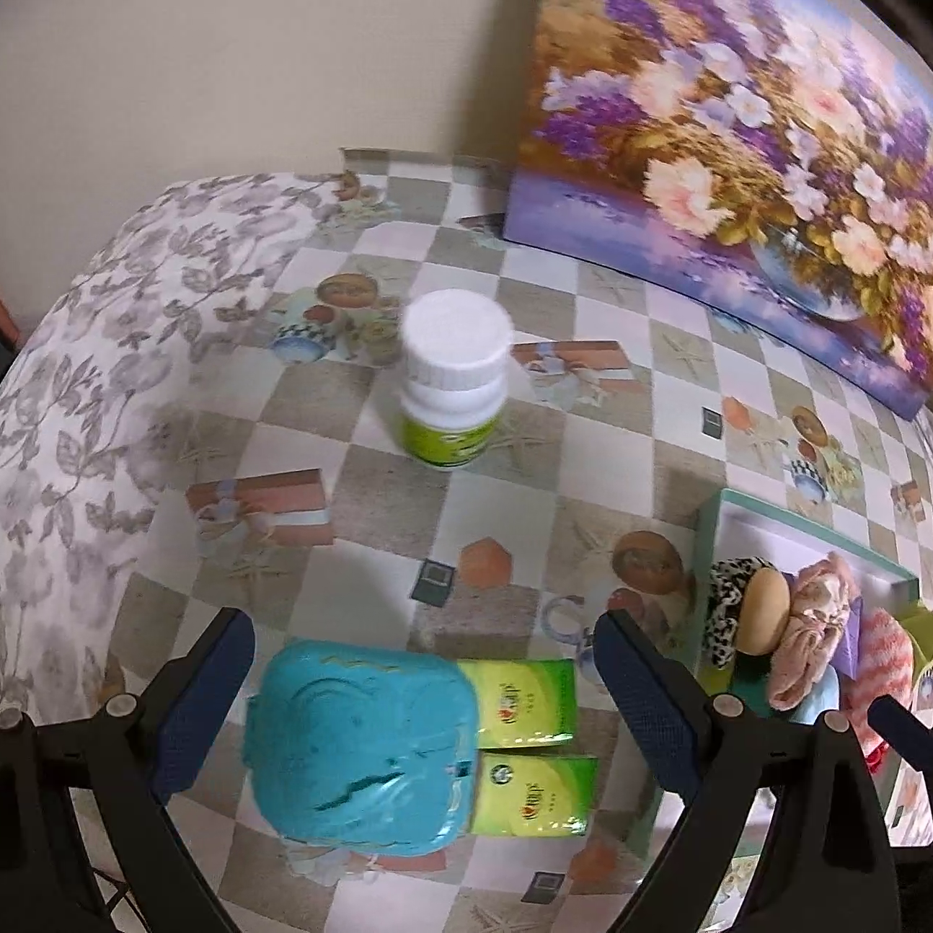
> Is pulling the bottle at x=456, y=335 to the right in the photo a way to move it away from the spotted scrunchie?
no
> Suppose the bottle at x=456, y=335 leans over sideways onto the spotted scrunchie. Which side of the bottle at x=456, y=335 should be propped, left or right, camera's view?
right
